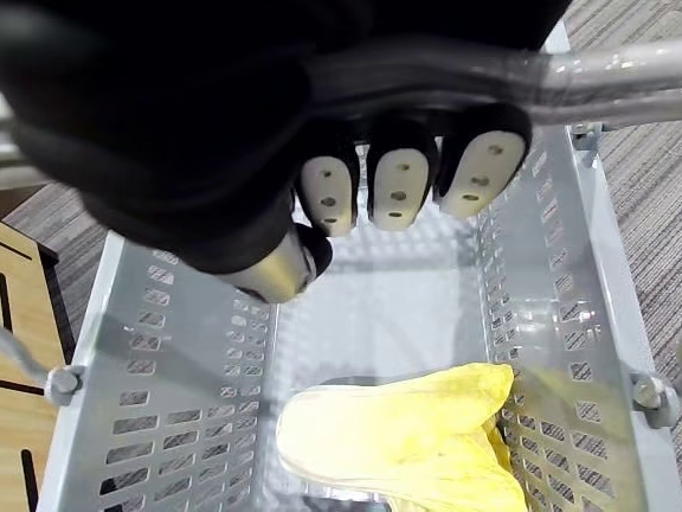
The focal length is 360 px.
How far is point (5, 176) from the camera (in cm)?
7.2
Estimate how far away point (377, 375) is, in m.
0.314
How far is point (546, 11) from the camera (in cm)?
5.7
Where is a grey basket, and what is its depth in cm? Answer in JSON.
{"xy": [194, 364], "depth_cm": 22.9}
